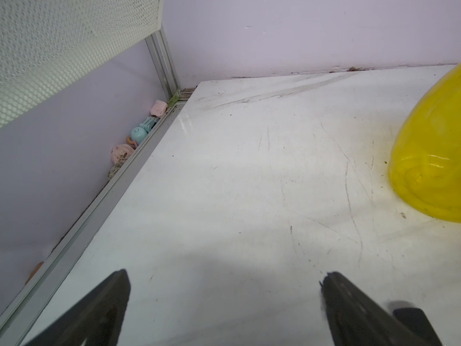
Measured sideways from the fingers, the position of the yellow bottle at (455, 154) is 15.6 centimeters to the right.
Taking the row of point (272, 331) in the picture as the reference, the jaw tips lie above it.
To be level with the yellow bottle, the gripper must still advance 6.5 centimeters.
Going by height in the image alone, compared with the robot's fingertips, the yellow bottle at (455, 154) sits higher.
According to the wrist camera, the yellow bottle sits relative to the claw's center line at 3.4 centimeters up.
